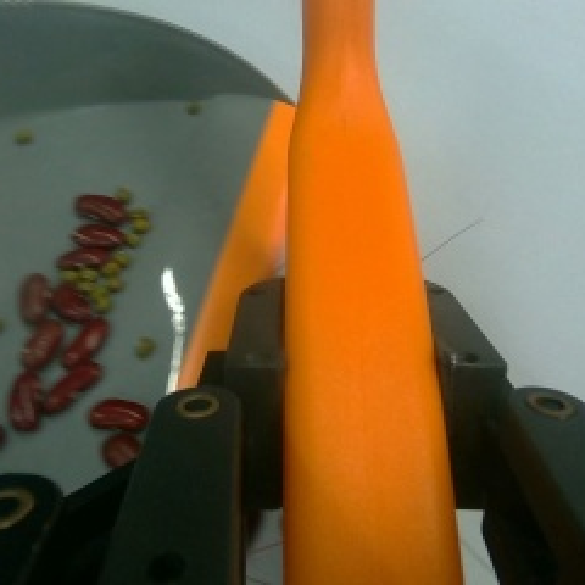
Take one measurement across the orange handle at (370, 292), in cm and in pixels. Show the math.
True span ≈ 2.2 cm
Opposite edges: (286, 292), (422, 292)
Span in the image = 422 − 286 = 136 px
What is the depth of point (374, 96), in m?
0.114
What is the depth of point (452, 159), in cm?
19.1
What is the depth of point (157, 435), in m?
0.065
